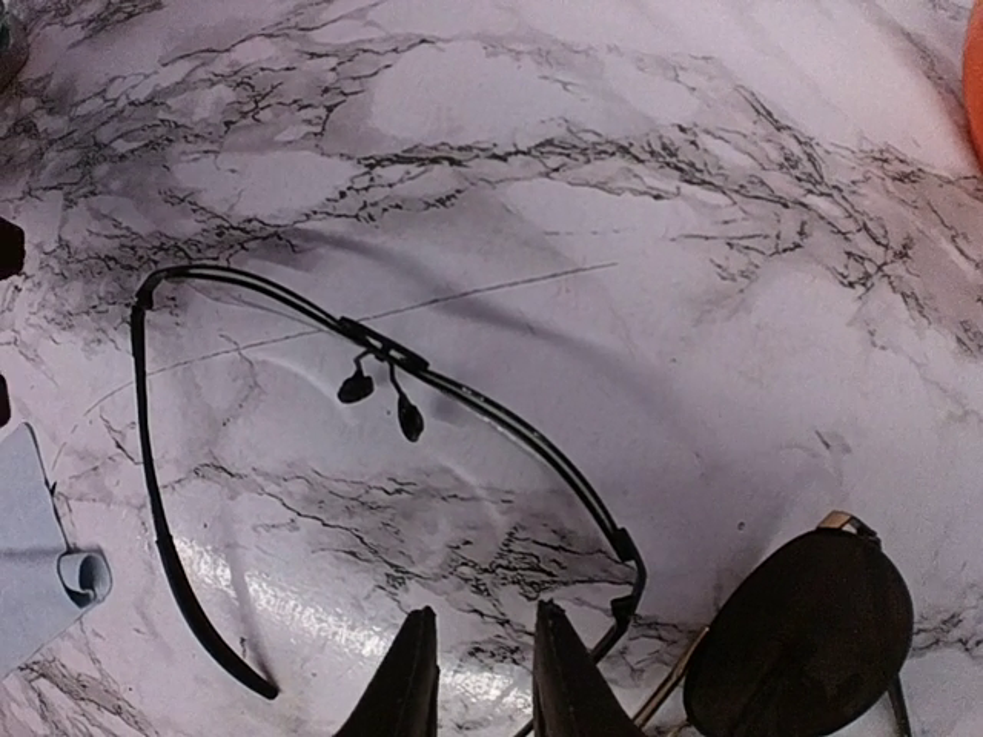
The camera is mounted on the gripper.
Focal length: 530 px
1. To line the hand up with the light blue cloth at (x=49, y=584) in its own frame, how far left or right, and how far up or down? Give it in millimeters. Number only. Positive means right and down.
[-159, 46]
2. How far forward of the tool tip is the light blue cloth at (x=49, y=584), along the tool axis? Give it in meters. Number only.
0.029
